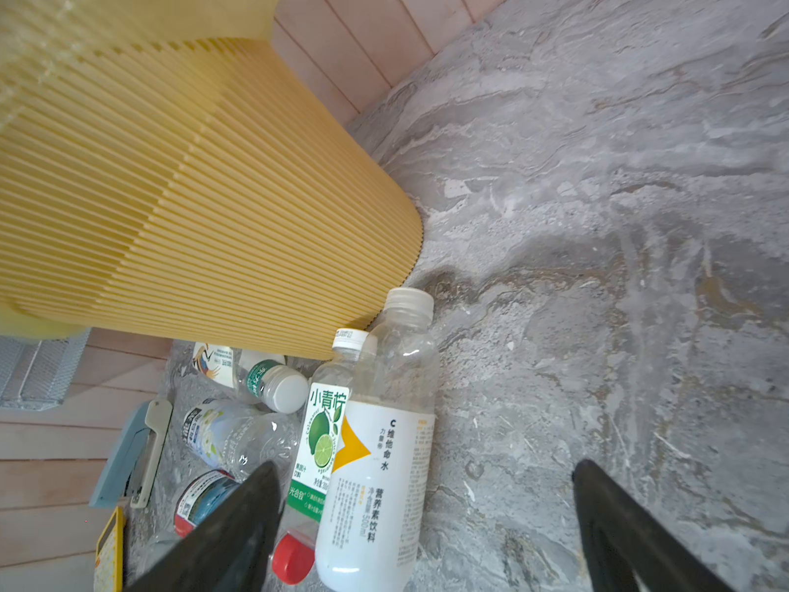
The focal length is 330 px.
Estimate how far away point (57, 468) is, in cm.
56.7
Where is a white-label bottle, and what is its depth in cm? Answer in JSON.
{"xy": [367, 537], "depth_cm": 19.4}
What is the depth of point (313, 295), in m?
0.28
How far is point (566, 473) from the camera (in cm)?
19.8
